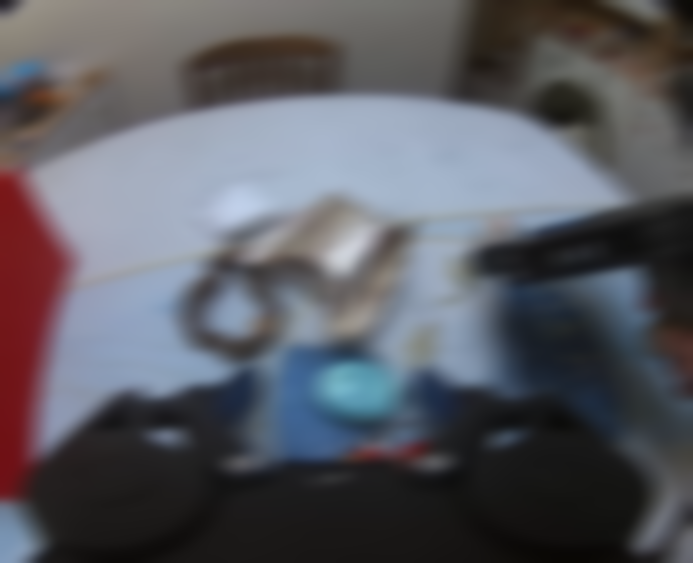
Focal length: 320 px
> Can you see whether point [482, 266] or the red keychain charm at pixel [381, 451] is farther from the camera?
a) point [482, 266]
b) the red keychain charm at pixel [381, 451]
a)
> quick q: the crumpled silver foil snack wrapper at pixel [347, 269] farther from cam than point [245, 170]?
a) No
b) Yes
a)
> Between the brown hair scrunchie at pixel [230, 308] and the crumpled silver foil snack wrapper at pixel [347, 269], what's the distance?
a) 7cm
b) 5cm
a)
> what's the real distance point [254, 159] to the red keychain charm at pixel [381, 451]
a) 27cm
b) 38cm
a)
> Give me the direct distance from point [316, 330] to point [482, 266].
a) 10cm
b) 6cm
a)
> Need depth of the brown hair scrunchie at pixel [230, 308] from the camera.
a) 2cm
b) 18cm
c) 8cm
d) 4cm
b)
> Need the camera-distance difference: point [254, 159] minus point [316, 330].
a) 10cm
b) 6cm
a)
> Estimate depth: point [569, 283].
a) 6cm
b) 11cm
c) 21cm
c)
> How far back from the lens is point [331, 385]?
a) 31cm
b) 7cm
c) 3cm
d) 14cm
d)
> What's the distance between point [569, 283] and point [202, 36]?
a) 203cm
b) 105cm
b)
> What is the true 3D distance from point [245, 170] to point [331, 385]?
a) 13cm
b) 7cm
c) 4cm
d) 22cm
d)
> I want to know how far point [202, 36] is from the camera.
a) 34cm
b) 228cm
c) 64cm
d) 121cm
c)
